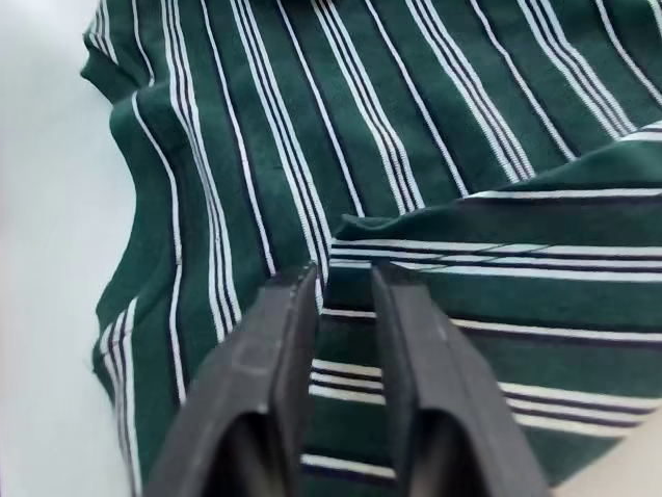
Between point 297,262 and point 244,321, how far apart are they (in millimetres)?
61

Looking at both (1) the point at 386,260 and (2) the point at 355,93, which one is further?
(2) the point at 355,93

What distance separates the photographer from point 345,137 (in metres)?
0.14

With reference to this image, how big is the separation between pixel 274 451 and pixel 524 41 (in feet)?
0.59

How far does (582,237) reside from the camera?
0.10 metres

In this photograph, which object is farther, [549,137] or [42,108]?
[42,108]

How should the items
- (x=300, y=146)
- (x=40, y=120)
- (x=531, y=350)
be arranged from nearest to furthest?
1. (x=531, y=350)
2. (x=300, y=146)
3. (x=40, y=120)

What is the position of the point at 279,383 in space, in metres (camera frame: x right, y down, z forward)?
(-0.010, 0.025, 0.057)

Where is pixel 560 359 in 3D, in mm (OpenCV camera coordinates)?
(72, 35, 96)

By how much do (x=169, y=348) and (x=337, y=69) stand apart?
150mm

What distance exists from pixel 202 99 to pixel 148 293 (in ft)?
0.34

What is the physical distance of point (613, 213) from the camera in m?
0.10

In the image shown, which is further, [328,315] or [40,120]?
[40,120]

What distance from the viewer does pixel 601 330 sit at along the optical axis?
0.10 metres

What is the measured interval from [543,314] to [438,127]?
0.09 meters

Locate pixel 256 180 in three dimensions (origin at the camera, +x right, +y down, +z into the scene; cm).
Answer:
(-3.4, -3.1, 14.4)

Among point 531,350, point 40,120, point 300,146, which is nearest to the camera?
point 531,350

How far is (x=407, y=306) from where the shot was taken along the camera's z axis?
0.230 feet

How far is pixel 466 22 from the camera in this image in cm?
15.0

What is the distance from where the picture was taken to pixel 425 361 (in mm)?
59

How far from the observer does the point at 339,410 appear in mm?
96

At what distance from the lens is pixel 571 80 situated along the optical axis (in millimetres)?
131
